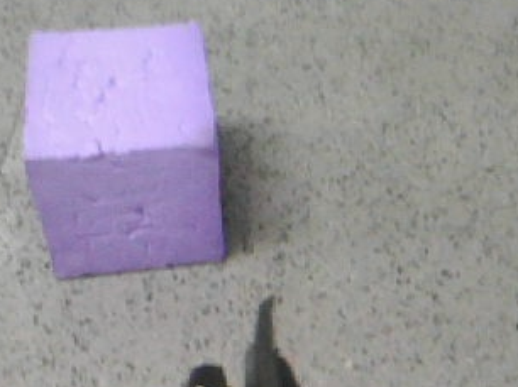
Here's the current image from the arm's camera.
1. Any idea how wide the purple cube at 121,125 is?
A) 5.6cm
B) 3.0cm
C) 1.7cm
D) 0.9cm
A
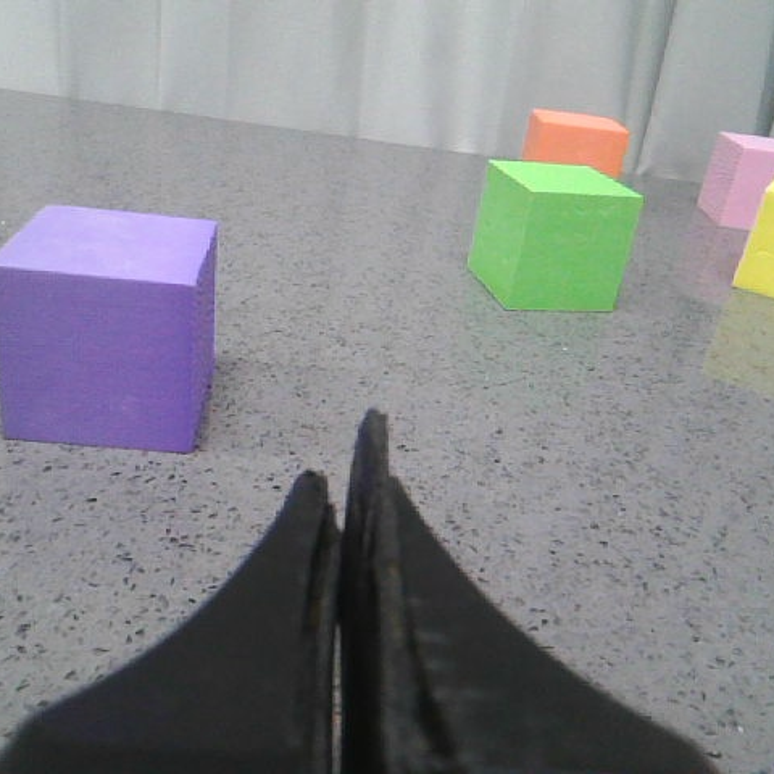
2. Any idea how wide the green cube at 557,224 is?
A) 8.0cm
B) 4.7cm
A
